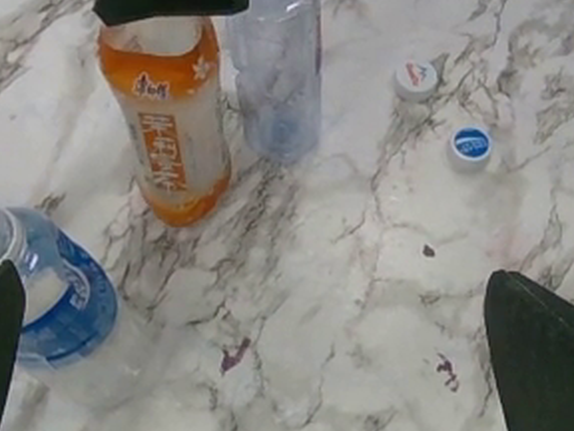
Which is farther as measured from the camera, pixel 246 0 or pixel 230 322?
pixel 230 322

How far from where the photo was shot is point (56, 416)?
483 mm

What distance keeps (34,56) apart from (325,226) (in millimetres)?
270

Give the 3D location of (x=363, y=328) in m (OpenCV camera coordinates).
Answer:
(0.049, 0.072, 0.507)

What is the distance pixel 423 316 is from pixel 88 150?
0.874 feet

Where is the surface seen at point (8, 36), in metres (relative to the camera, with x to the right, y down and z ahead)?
(-0.223, -0.143, 0.621)

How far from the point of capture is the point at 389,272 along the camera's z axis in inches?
20.64

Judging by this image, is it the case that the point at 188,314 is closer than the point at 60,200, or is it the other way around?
the point at 188,314

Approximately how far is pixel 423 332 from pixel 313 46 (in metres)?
0.194

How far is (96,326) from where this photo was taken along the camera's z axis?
0.381 metres

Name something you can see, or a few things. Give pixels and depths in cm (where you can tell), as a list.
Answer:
- orange bottle [166,128]: 43.8 cm
- clear bottle [282,68]

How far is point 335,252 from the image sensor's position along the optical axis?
53.1 centimetres

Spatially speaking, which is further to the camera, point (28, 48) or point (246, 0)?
point (28, 48)

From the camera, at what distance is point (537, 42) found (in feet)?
2.008

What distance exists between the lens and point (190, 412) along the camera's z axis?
1.586 ft

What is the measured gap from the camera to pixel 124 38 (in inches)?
15.50

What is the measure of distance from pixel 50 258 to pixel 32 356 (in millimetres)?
54

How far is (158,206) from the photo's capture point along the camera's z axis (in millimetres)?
524
